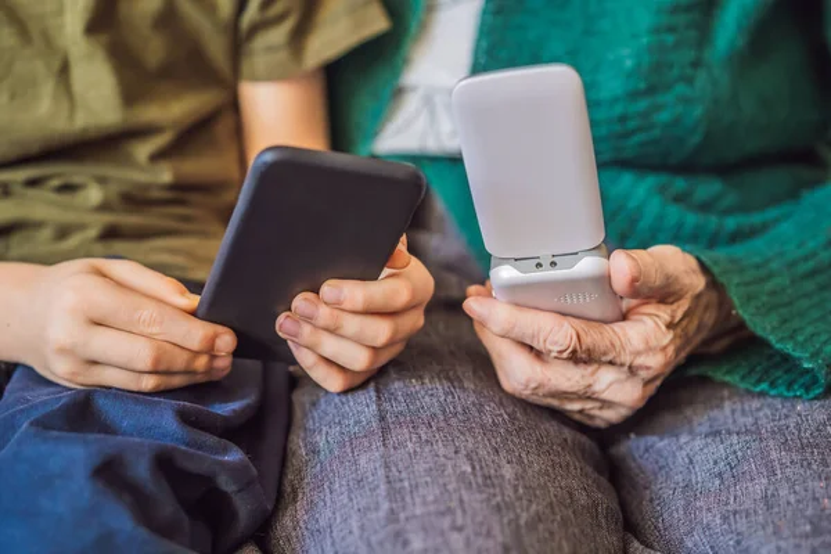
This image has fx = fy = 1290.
Operator: depth from camera for the black smartphone
Give it in centimetres.
Robot: 66.4cm
Operator: Give me the range from the camera to the white flip phone. Give it in centimetres.
Robot: 67.2cm
Operator: Tell me if the white flip phone would slide into a 10cm opening without touching the sides.
Robot: yes
Operator: To pick up the black smartphone, how wide is it across? Give it in centimetres.
Robot: 8.3cm
